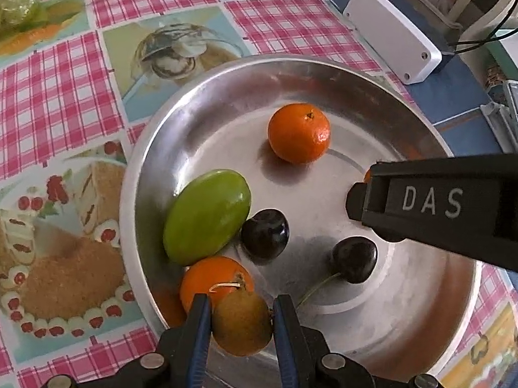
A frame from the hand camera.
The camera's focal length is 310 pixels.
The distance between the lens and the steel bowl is eighteen centimetres.
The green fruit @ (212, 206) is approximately three centimetres in width.
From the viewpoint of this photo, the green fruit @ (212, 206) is fifteen centimetres away.
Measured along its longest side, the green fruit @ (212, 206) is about six centimetres.
